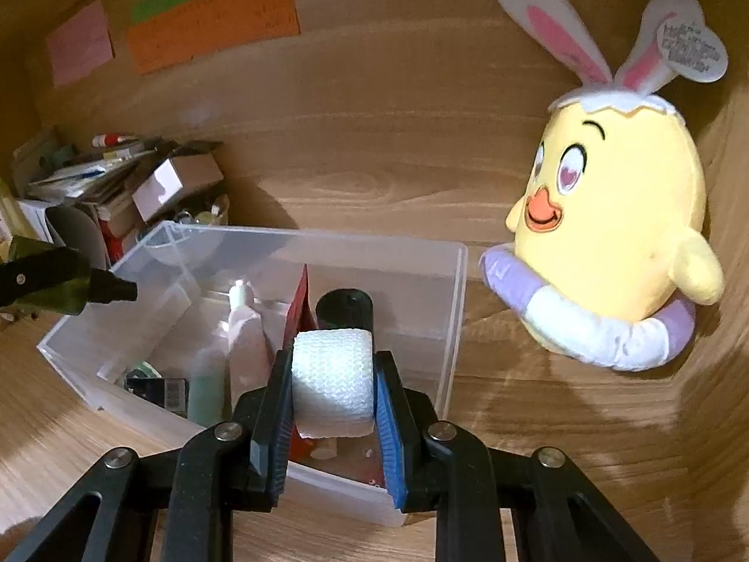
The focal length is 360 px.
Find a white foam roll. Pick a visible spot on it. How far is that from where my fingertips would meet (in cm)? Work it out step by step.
Where the fingertips would meet: pixel (333, 373), depth ≈ 12.9 cm
White foam roll: pixel (331, 367), depth ≈ 10.8 cm
Ahead = object depth − fingertip depth = 10.8 − 12.9 = -2.1 cm
Right of the fingertips ≈ -0.1 cm
Down from the fingertips ≈ -0.8 cm
Straight-line distance = √(ahead² + right² + down²) = √((-2.1)² + (-0.1)² + (-0.8)²) = 2.2 cm
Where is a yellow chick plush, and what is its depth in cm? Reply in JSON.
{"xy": [608, 263], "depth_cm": 14.7}
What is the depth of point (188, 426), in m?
0.14
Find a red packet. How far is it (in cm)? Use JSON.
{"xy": [302, 314], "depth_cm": 19.7}
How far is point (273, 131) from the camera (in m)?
0.33
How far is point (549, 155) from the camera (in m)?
0.18
